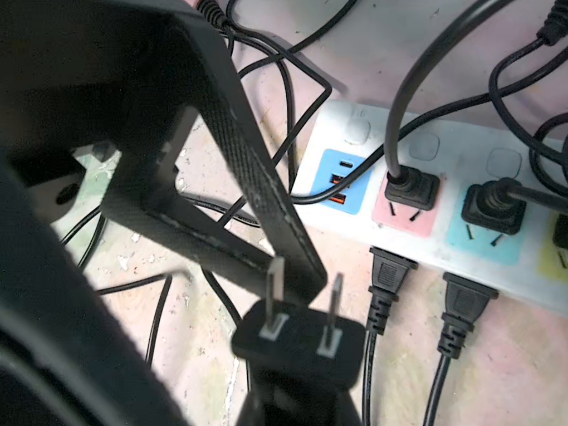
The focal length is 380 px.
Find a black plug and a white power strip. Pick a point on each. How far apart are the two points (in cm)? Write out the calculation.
Black plug: pixel (469, 294), depth ~ 19.7 cm
White power strip: pixel (535, 276), depth ~ 18.2 cm
Offset in the image plane ~ 2.8 cm
Depth offset = 19.7 - 18.2 = 1.5 cm
Total distance = sqrt(offset in the image plane**2 + depth offset**2) = sqrt(2.8**2 + 1.5**2) = 3.2 cm
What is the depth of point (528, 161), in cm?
19.8
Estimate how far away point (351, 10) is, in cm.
30.3
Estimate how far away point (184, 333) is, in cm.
28.4
